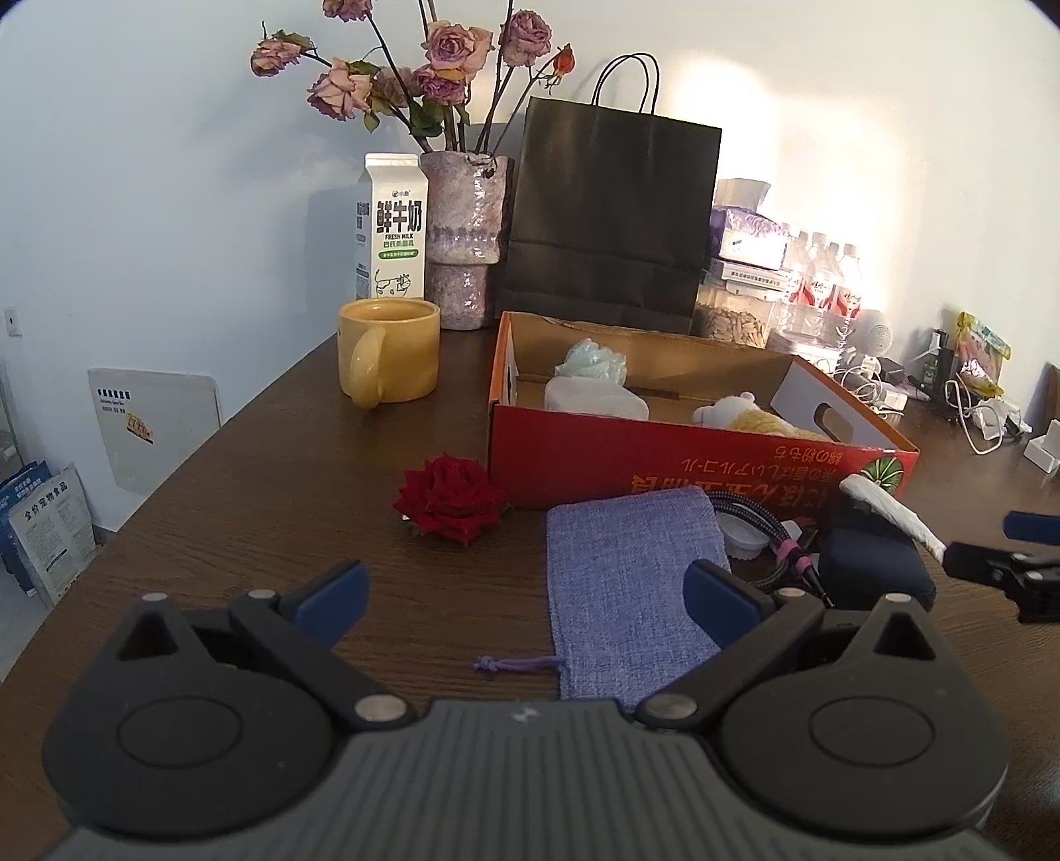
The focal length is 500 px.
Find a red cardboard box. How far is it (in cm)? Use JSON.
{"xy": [550, 458], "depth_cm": 29.4}
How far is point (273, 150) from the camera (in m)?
0.634
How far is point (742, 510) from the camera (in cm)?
28.8
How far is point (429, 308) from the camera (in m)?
0.462
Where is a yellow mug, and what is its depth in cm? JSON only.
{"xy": [388, 339], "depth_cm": 40.1}
